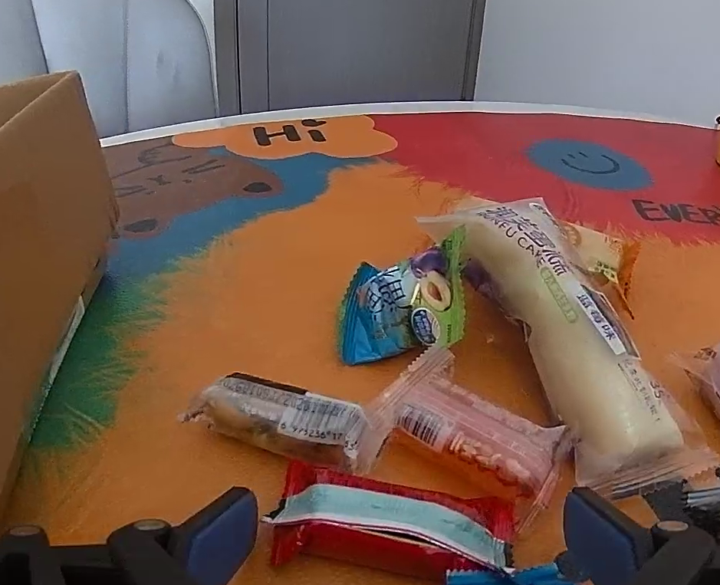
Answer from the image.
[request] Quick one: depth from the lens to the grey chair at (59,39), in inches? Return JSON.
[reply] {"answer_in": 27.4}
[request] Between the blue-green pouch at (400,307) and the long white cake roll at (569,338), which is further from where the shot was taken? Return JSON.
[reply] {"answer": "blue-green pouch"}
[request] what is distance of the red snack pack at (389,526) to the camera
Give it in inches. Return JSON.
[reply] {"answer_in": 5.4}
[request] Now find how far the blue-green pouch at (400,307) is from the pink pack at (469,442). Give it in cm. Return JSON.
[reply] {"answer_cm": 6.2}
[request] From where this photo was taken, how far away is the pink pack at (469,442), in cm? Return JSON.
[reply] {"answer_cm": 15.8}
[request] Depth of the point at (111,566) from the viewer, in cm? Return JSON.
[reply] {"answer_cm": 8.3}
